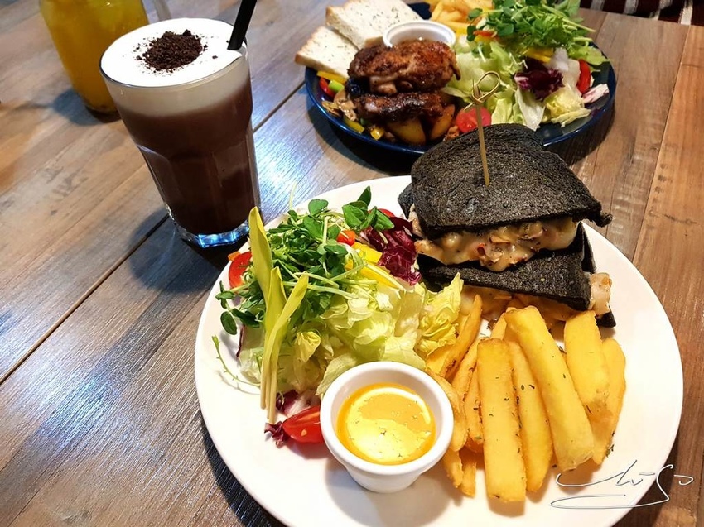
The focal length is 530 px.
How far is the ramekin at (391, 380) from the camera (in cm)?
25.8
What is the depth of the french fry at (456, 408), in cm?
26.7
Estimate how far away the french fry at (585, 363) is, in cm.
27.8
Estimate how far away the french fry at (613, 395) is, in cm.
27.8
